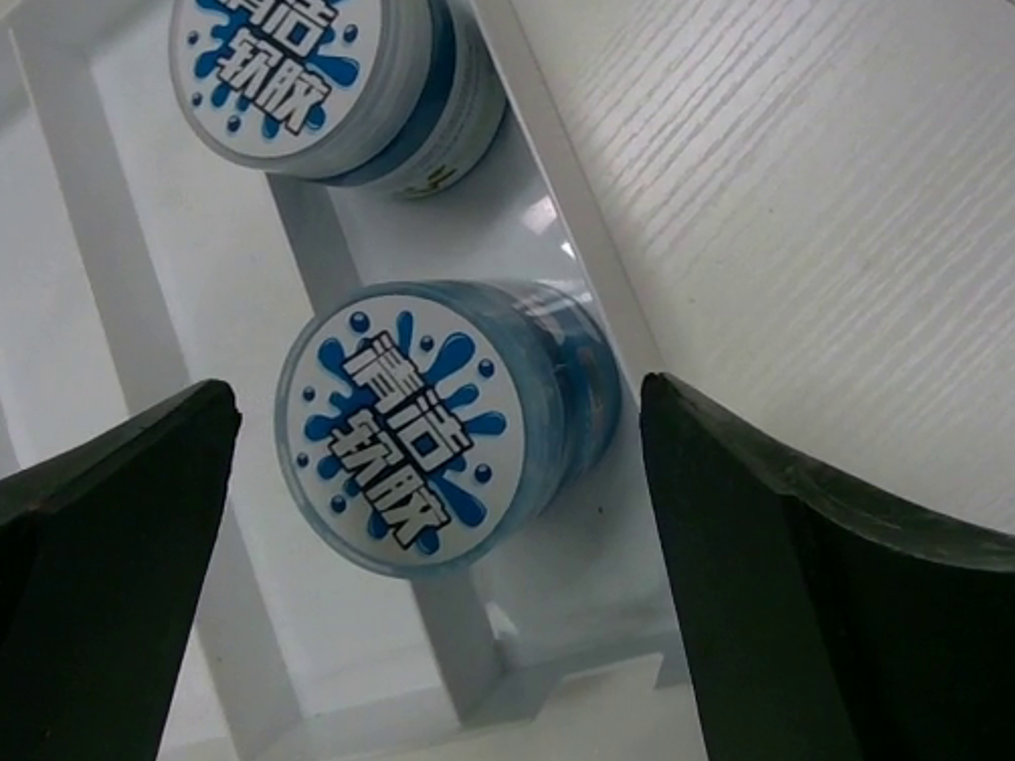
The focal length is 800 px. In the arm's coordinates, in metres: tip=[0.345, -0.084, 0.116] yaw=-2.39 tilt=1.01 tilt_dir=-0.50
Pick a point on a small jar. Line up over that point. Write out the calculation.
Small jar: pixel (445, 405)
Where the gripper would land: (470, 387)
Gap right in the picture ≈ -0.006 m
Gap up in the picture ≈ -0.003 m
Picture right, in the arm's axes = (cos(yaw), sin(yaw)) = (cos(-2.39), sin(-2.39)) = (-0.731, -0.683)
Picture up, in the arm's axes = (-sin(yaw), cos(yaw)) = (0.683, -0.731)
Move = gap right * picture right + gap up * picture up = -0.006 * (-0.731, -0.683) + (-0.003) * (0.683, -0.731) = (0.002, 0.006) m
New position = tip + move = (0.345, -0.084) + (0.002, 0.006) = (0.347, -0.078) m
Length of the move = sqrt(0.002^2 + 0.006^2) = 0.006 m
Lined up before the move (within 0.02 m)? 0.006 < 0.02, so yes
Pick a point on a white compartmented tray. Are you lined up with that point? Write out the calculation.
White compartmented tray: pixel (41, 258)
Where the gripper would land: (470, 387)
Gap right in the picture ≈ -0.223 m
Gap up in the picture ≈ 0.044 m
Picture right, in the arm's axes = (cos(yaw), sin(yaw)) = (cos(-2.39), sin(-2.39)) = (-0.731, -0.683)
Picture up, in the arm's axes = (-sin(yaw), cos(yaw)) = (0.683, -0.731)
Move = gap right * picture right + gap up * picture up = -0.223 * (-0.731, -0.683) + 0.044 * (0.683, -0.731) = (0.193, 0.120) m
New position = tip + move = (0.345, -0.084) + (0.193, 0.120) = (0.538, 0.036) m
Length of the move = sqrt(0.193^2 + 0.120^2) = 0.227 m
Lined up (within 0.02 m)? 0.227 >= 0.02, so no
